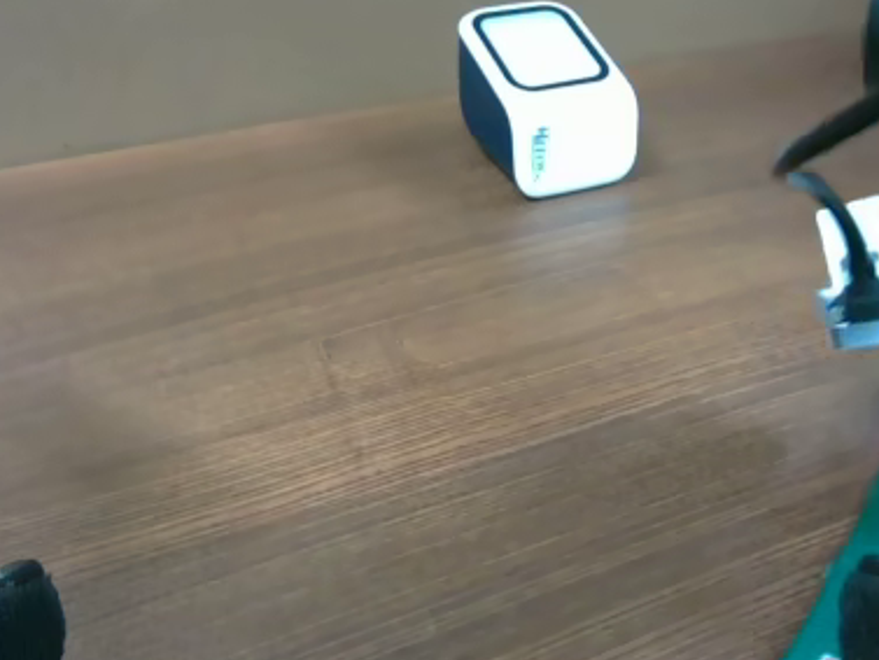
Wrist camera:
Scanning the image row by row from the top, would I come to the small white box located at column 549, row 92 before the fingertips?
yes
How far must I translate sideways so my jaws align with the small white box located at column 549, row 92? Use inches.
right by 2.2 in
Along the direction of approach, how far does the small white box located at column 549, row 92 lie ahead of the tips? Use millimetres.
approx. 412 mm
